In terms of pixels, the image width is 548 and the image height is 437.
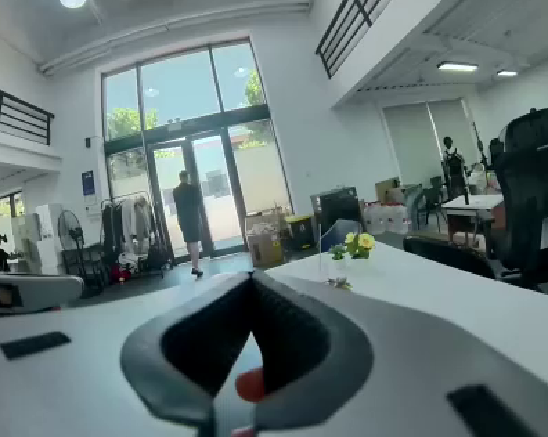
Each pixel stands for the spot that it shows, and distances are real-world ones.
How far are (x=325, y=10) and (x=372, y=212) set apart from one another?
3.655 metres

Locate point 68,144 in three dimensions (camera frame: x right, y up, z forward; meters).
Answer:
(-4.093, 1.259, 2.841)

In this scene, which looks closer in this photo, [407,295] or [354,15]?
[407,295]

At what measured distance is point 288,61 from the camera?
3291 mm

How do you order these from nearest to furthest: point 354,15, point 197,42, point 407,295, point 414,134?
point 407,295 < point 354,15 < point 197,42 < point 414,134

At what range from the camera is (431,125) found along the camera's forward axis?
3.942 metres

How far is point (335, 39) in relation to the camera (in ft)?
8.922

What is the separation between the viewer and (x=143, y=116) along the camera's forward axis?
10.655ft

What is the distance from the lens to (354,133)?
3622mm

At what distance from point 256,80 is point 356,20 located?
7.065ft

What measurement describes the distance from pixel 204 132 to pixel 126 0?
3.221 meters

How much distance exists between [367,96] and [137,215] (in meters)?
4.816

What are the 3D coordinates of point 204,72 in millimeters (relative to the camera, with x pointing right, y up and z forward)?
(-1376, 2866, 3332)

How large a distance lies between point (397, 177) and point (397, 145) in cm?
67.5

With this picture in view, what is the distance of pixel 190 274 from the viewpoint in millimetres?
3249

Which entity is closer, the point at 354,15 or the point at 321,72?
the point at 354,15

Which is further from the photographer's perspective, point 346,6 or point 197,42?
point 197,42

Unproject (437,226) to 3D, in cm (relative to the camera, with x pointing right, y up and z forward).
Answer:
(267.8, -23.6, 305.2)

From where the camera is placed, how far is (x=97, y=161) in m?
3.014

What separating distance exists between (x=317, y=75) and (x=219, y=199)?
3.070 metres

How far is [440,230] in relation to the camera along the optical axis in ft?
9.719

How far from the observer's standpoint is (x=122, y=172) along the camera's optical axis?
336.6 centimetres

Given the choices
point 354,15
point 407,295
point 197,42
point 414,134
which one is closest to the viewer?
point 407,295
